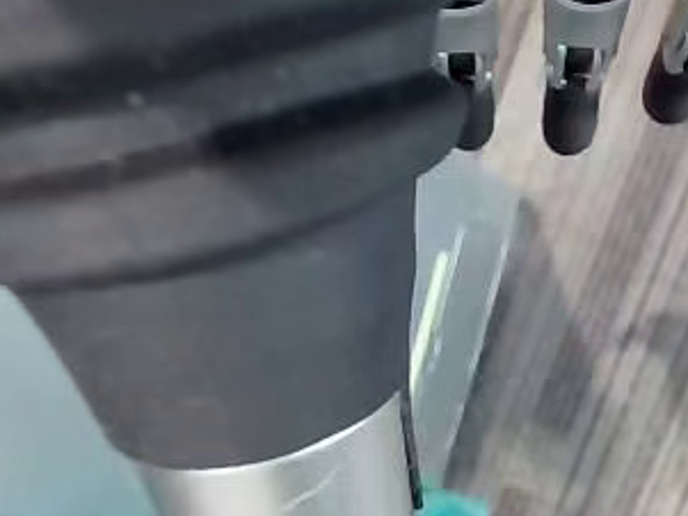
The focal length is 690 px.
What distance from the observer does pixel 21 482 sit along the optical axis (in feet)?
0.54

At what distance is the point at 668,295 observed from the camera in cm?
40.1

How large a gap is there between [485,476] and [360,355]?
1.376ft

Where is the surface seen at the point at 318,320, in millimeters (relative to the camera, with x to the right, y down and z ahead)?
(-2, 5, 59)

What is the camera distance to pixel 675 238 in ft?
1.32

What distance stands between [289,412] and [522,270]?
1.307 ft

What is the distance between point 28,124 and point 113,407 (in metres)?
0.03

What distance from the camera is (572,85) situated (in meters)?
0.17

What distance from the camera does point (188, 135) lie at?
0.05 meters

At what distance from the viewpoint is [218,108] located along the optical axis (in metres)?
0.05

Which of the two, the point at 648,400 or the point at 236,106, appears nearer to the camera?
the point at 236,106

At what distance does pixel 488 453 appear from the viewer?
448mm

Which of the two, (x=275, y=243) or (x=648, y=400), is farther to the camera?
(x=648, y=400)

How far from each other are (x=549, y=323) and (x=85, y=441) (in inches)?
12.59

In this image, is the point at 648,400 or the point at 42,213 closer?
the point at 42,213

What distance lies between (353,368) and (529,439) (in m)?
0.41

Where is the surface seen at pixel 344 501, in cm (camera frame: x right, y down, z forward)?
(0.0, 2.4, 6.7)

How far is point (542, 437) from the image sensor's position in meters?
0.43

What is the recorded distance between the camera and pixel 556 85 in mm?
174

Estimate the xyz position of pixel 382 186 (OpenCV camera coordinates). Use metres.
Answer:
(0.003, -0.006, 0.058)
